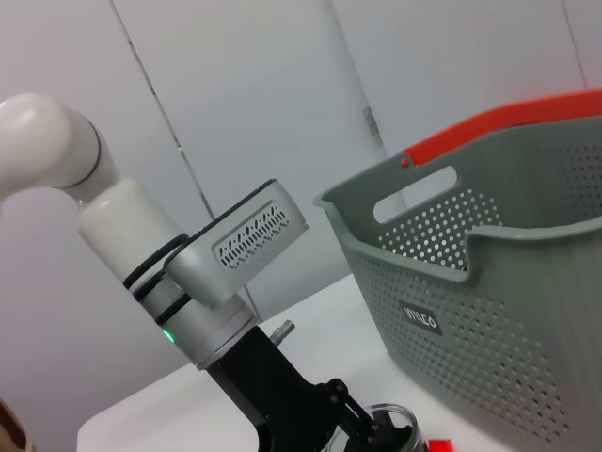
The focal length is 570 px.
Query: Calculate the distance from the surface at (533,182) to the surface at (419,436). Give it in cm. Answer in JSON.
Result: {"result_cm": 34.1}
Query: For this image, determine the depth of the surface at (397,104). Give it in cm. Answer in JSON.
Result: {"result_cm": 83.0}
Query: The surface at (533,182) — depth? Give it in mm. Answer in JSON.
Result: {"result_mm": 638}
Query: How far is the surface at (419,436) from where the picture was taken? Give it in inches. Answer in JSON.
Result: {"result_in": 16.7}
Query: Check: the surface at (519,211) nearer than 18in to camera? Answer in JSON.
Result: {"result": false}
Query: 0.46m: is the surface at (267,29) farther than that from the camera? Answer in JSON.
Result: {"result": true}
